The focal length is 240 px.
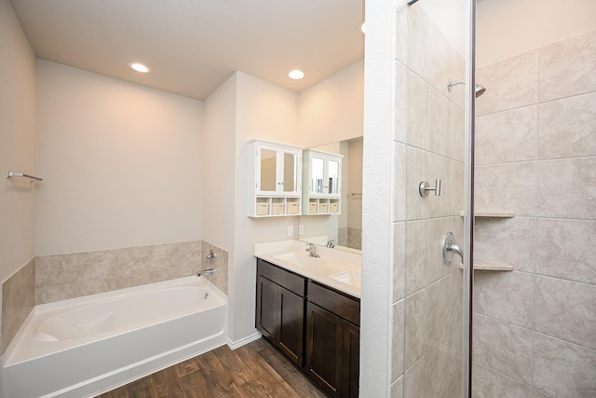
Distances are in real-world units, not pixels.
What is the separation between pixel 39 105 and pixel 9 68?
27.3 inches

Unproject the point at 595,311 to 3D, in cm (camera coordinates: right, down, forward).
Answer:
(142, 54, 113)

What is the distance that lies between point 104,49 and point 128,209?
4.92 ft

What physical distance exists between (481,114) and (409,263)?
3.93 ft

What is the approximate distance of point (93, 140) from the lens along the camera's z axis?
93.8 inches

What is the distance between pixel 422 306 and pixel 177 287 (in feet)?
8.71

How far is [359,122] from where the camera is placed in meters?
2.09

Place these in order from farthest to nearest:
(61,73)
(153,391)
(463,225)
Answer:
(61,73) > (153,391) > (463,225)

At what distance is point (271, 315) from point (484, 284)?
5.52 ft

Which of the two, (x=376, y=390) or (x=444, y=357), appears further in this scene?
(x=444, y=357)

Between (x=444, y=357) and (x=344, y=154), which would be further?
(x=344, y=154)

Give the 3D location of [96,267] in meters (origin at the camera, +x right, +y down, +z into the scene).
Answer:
(-2.04, 0.70, 2.38)

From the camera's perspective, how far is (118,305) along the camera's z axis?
240cm

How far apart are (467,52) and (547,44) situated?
2.37 ft

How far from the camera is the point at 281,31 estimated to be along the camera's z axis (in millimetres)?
1757

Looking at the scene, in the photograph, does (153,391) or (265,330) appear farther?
(265,330)

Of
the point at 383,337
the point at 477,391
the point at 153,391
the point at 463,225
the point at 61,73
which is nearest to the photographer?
the point at 383,337

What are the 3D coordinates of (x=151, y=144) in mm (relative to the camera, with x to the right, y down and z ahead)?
(-1678, -628, 2699)

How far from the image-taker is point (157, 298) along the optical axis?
8.55 ft

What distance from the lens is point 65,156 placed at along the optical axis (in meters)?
2.25

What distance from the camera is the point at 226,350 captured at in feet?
7.32

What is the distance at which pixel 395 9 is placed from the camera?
84cm

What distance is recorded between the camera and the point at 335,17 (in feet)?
5.27
